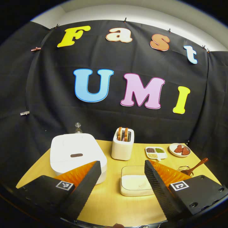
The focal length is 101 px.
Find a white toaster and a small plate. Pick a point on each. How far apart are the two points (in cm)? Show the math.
White toaster: at (123, 144), depth ≈ 55.6 cm
Small plate: at (179, 149), depth ≈ 70.4 cm
Difference across the image ≈ 49.8 cm
Depth difference = 70.4 − 55.6 = 14.8 cm
Distance = √(difference across the image² + depth difference²) = √(49.8² + 14.8²) = 52.0 cm
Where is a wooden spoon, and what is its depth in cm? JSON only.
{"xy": [197, 166], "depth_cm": 34.5}
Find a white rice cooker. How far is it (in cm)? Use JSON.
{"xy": [75, 153], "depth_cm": 37.6}
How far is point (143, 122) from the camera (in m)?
0.882
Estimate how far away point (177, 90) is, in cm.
78.8
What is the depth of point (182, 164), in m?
0.550
